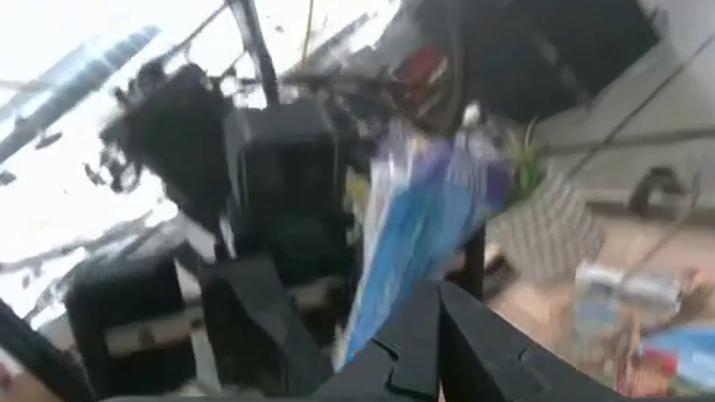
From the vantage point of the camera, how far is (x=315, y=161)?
8.81 inches

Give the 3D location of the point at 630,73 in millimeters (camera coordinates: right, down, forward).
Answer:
(2423, -1127, 4067)

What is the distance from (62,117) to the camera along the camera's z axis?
3.420 metres

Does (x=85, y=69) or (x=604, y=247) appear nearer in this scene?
(x=604, y=247)

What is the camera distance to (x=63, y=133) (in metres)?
3.533

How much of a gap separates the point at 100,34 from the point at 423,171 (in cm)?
363.0

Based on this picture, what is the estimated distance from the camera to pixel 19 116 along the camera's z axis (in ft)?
10.917

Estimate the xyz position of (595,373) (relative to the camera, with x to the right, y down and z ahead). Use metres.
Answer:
(0.226, 0.163, 0.428)

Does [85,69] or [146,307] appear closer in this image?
[146,307]

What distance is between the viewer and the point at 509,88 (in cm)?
428.2

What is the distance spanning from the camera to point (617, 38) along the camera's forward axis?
13.127 ft

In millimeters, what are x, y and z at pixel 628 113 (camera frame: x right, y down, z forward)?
(2041, -662, 3458)

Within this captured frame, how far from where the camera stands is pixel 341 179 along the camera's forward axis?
9.22 inches

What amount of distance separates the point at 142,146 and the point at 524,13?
173.18 inches

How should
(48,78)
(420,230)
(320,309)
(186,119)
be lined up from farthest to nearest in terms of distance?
1. (48,78)
2. (186,119)
3. (320,309)
4. (420,230)

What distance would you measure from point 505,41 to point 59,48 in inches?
132.52

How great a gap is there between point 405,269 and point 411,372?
0.075m

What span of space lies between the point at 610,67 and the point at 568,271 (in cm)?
415.4

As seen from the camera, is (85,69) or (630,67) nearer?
(85,69)

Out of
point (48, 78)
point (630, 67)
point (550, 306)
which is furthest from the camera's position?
point (630, 67)

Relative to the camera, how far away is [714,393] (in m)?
0.309

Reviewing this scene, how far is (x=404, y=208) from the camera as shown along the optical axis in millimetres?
135

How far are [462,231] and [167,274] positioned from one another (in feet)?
0.420
